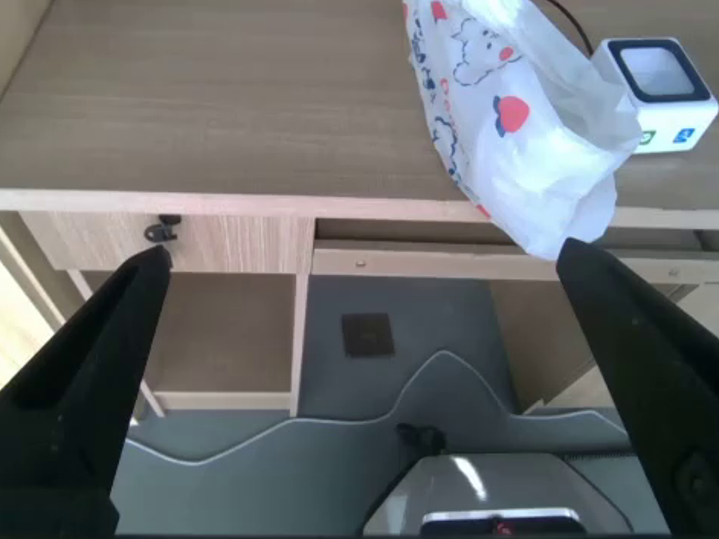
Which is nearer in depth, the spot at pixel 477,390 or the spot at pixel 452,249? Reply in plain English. Looking at the spot at pixel 477,390 and the spot at pixel 452,249, the camera sits closer to the spot at pixel 452,249.
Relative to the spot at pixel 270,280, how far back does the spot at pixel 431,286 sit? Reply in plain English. The depth gap between the spot at pixel 270,280 and the farther spot at pixel 431,286 is 197mm.
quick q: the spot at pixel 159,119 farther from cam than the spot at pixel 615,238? no
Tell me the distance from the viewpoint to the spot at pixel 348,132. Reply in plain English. Seen from the camera, the spot at pixel 348,132 lies at a depth of 516mm.
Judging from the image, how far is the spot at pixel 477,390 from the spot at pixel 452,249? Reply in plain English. The vector from the spot at pixel 477,390 to the spot at pixel 452,249 has a length of 664mm.
